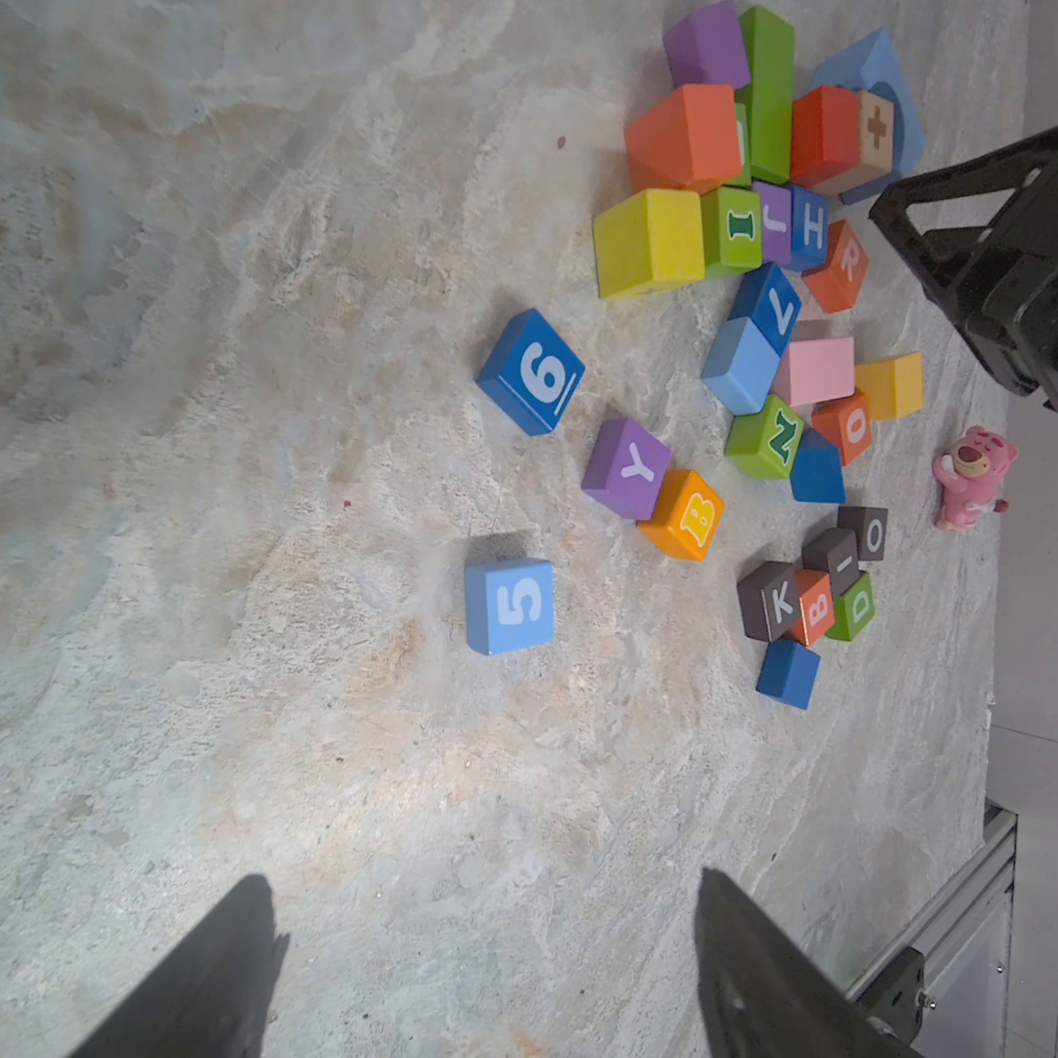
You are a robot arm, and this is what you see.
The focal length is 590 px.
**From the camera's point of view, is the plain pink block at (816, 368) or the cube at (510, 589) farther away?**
the plain pink block

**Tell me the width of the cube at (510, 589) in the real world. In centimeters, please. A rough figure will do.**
roughly 3 centimeters

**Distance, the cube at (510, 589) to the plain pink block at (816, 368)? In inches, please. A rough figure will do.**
roughly 8 inches

